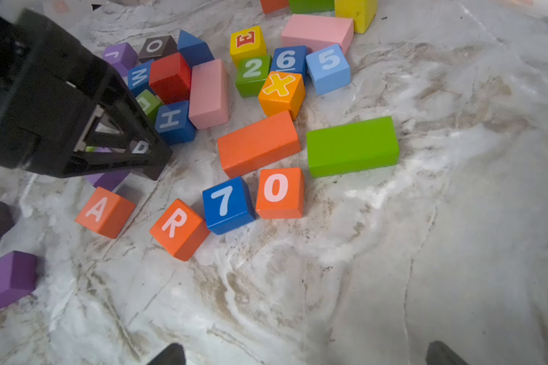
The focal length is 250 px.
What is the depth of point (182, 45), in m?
0.220
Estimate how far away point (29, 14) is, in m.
0.110
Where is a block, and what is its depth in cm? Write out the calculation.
Position in the image: (104, 211)
Edge pixels: (87, 202), (124, 224)
Size in pixels = √((124 − 87)² + (224 − 202)²) = 43 px
Physical size ≈ 3.2 cm
Distance from the camera = focal length × physical size / size in pixels = 250 × 3.2 / 43 = 18.6 cm
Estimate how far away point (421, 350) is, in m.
0.130
